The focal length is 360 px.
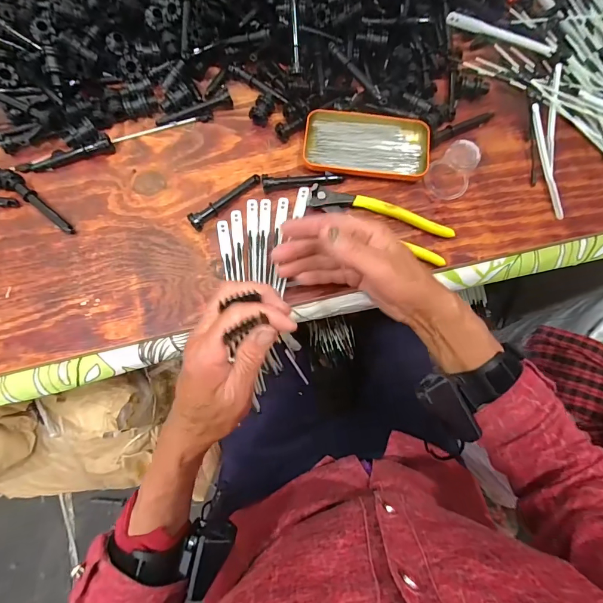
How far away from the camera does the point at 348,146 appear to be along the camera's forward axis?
1.434 feet

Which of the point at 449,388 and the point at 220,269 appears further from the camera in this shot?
the point at 220,269

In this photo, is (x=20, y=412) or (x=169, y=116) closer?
(x=169, y=116)

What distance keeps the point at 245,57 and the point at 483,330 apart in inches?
16.46

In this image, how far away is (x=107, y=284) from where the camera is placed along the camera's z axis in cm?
39.2

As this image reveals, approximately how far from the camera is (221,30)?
0.434m

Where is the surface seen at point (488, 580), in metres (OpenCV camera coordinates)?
(0.109, 0.162, 0.211)

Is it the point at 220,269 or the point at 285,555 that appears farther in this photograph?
the point at 220,269

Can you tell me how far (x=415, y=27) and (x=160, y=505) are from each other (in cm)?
58.4

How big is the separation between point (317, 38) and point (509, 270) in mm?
367

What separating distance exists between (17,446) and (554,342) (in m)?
0.959

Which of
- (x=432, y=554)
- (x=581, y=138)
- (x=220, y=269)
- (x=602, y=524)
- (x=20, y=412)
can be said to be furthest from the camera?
(x=20, y=412)

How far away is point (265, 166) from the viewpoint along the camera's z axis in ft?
1.418

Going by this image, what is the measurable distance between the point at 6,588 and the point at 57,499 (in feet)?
0.723

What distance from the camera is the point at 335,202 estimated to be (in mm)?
409

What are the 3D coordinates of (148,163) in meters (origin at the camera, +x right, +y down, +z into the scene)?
(-0.182, -0.163, 0.429)

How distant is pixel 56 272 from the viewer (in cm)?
39.3

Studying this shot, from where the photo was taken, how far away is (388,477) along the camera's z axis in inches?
16.93

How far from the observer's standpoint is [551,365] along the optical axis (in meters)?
0.575

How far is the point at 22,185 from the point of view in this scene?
1.322ft

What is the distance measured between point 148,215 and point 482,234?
0.382 meters

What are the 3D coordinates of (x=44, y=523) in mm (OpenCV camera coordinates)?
(-693, 598, 974)

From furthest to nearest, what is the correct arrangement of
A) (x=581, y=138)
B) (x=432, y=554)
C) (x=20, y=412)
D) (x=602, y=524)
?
(x=20, y=412) > (x=581, y=138) > (x=602, y=524) > (x=432, y=554)
